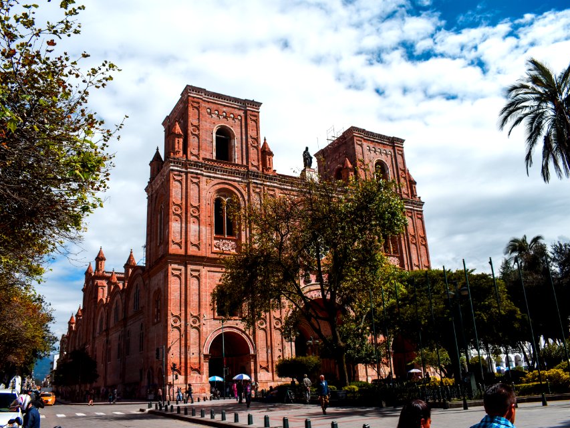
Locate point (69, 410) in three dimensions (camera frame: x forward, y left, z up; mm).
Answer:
(30495, 14108, -12862)

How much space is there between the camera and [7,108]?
8.86 meters

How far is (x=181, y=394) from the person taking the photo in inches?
1187

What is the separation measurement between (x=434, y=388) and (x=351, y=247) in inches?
278

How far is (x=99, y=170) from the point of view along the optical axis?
11.6 metres

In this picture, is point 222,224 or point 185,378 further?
point 222,224

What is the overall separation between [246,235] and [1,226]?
85.5 ft

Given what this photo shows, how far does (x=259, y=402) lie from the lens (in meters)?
27.2

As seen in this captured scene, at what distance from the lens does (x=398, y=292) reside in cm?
2613

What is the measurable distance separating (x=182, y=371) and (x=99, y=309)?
35019mm

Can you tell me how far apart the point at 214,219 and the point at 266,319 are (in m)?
8.82

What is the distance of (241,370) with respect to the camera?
114ft

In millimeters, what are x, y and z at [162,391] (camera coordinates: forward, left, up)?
(30556, 7986, -11584)

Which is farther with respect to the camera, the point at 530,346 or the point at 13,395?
the point at 530,346

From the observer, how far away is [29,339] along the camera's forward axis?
35.6 m

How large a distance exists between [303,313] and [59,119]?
1652 cm

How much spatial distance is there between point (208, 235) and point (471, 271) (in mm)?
19332

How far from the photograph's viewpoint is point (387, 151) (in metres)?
49.4

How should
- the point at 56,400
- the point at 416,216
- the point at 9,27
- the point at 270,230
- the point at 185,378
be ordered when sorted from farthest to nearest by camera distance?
the point at 56,400 > the point at 416,216 > the point at 185,378 > the point at 270,230 > the point at 9,27

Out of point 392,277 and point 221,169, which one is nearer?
point 392,277

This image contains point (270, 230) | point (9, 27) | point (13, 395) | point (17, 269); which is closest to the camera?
point (9, 27)

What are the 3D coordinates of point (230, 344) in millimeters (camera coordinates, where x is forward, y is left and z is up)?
(36691, 4236, -10168)

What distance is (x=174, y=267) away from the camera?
111 feet
